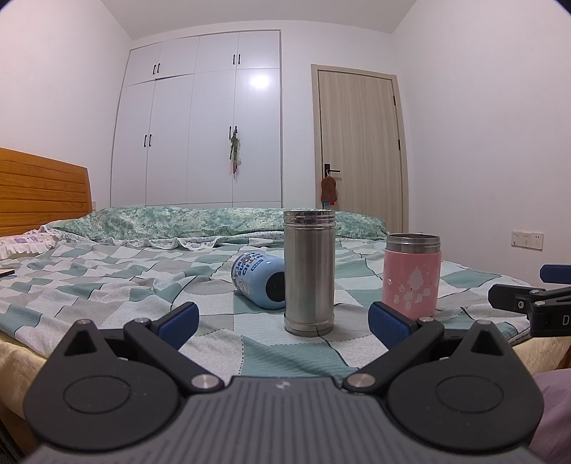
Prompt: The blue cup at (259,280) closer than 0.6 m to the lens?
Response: Yep

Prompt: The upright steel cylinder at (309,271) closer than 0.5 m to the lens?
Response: Yep

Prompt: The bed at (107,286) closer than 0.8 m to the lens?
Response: Yep

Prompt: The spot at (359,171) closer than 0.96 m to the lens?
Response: Nope

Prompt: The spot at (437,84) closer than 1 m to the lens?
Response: Nope

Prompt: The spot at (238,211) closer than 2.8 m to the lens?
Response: Yep

